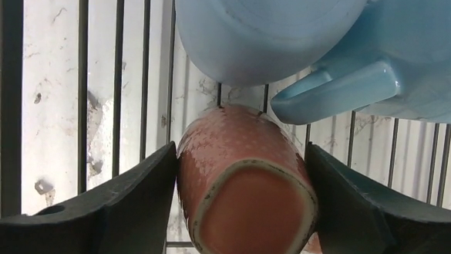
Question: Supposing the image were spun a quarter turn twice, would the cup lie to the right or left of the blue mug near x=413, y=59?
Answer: right

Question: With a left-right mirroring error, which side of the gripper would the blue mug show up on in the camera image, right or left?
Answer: left

